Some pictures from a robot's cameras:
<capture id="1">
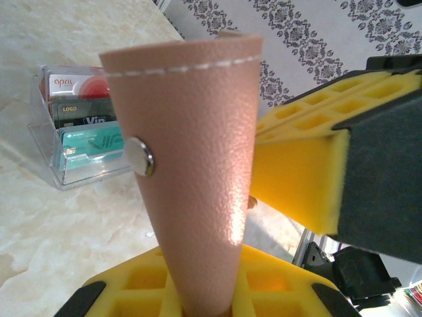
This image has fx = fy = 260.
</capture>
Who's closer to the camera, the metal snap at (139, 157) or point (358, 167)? The metal snap at (139, 157) is the nearer one.
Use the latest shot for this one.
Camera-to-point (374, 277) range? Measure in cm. Looks like 37.4 centimetres.
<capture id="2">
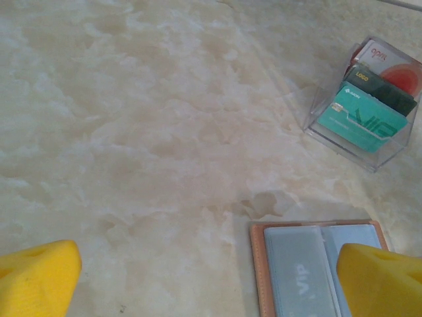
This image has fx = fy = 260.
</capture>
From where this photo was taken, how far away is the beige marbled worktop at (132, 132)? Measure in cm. The depth is 26.3 centimetres.
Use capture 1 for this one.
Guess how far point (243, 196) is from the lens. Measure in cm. About 4.7 centimetres.
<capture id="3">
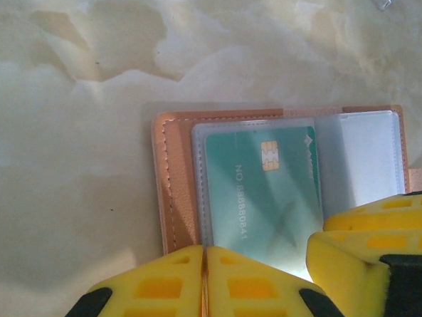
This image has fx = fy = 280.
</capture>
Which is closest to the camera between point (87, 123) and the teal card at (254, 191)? The closer one is point (87, 123).
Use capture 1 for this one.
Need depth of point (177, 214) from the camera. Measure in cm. I'd estimate 4.3 centimetres.
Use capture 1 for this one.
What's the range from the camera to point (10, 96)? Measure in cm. I'd estimate 31.9 centimetres.
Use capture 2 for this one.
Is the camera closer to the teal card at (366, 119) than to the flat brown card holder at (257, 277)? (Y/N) N.
